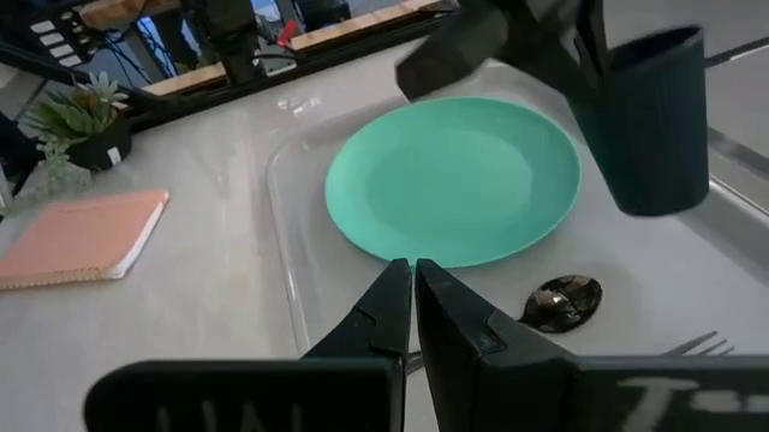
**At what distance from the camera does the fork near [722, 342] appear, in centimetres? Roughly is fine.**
25 cm.

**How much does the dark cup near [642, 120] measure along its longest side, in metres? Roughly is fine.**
0.11 m.

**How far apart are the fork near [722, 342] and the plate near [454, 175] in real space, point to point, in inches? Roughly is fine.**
9 in.

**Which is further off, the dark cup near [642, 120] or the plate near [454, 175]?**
The plate.

